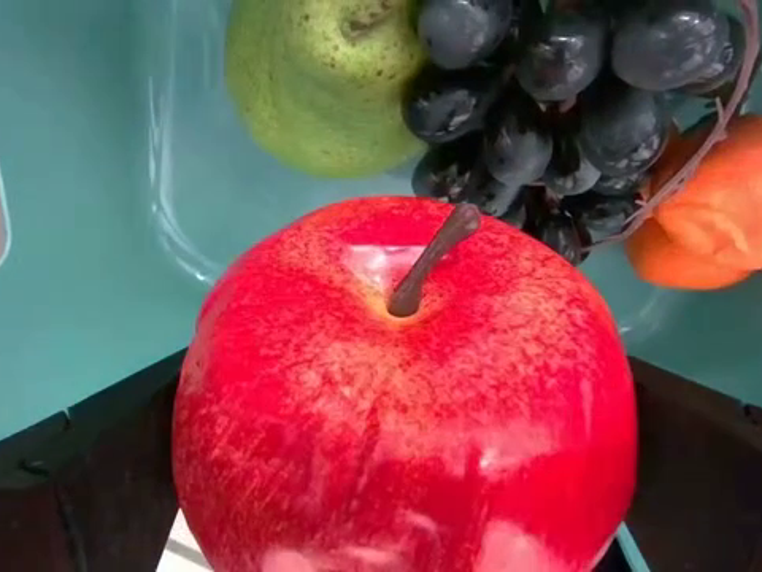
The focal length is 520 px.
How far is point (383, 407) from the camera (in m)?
0.07
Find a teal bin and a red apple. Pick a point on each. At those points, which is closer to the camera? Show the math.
Teal bin: at (143, 189), depth: about 22.9 cm
Red apple: at (402, 444), depth: about 6.6 cm
Compare the depths: 6.6 < 22.9
Answer: red apple
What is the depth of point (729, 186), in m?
0.14
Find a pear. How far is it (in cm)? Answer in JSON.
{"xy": [324, 54], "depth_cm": 11.8}
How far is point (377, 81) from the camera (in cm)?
12.2
